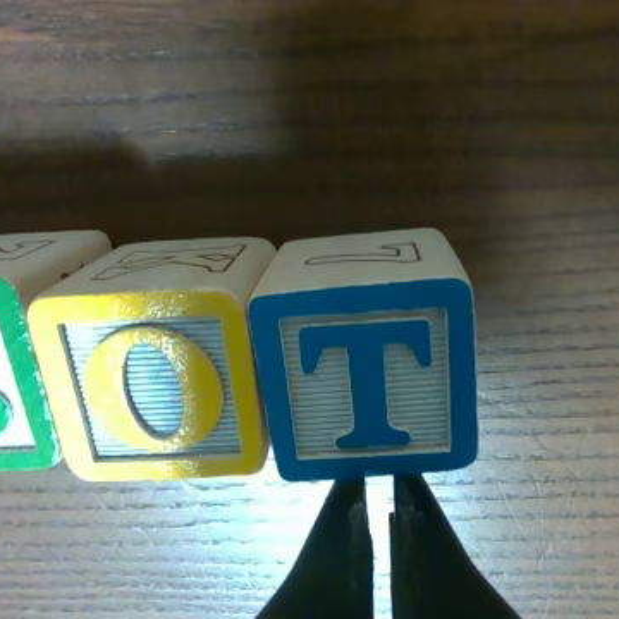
### How wide does the hand have to open to take the block seen at (361, 303)? Roughly is fine.
Around 1 inch

### what is distance of the block seen at (361, 303) to the camera
Roughly is fine.
Around 3 inches

